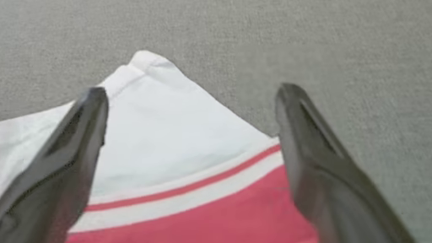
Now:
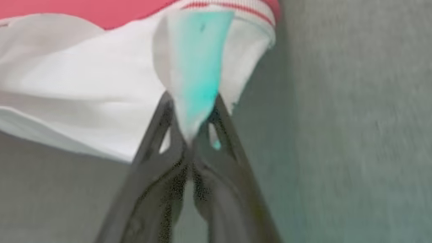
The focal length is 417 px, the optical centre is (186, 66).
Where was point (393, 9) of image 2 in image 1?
[344, 130]
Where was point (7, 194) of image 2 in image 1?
out of view
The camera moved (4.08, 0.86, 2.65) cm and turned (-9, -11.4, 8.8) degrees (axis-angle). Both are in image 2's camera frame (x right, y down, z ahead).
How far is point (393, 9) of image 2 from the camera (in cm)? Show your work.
In image 1: (344, 130)
Lens distortion: small
With the camera's turn undone = (344, 130) rotated by (9, 11.4, -8.8) degrees = (450, 33)
Shift in x = 450 - 393 = 57 px
Pixels from centre = 450 - 186 = 264 px
Depth = (focal length * move right - pixels from centre * move ahead) / shift = (417 * 4.08 - 264 * 2.65) / 57 = (1701.36 - 699.6) / 57 = 1001.76 / 57 = 17.6 cm
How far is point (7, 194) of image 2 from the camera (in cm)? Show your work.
In image 1: out of view, so can't triangulate
Estimated depth: about 21.4 cm
